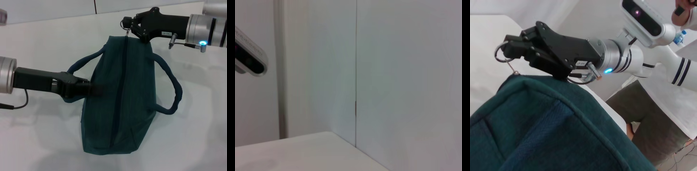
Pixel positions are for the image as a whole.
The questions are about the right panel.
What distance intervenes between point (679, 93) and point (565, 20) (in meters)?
1.032

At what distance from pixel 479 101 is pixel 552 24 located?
1109mm

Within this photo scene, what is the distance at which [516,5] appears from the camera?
2.539 feet

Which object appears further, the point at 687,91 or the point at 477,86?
the point at 687,91

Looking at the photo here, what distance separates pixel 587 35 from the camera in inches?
64.77

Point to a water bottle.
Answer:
(681, 35)

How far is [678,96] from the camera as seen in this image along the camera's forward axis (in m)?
0.869

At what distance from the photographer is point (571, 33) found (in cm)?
165.0

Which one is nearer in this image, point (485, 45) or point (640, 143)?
point (485, 45)

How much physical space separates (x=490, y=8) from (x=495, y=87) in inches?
12.48

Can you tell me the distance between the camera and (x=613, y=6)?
1536 millimetres

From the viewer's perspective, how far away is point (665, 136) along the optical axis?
3.006 ft

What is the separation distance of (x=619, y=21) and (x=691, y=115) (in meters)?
0.949

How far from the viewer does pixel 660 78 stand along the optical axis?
0.921m

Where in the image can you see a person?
(654, 117)

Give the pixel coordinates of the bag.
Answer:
(541, 125)

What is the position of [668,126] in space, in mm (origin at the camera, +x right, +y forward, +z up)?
(363, 906, -164)

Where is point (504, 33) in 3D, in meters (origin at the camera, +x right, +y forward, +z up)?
(-0.230, 0.657, 0.159)

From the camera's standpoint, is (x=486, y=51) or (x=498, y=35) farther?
(x=498, y=35)

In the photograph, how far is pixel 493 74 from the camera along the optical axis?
474mm

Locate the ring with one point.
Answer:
(500, 53)
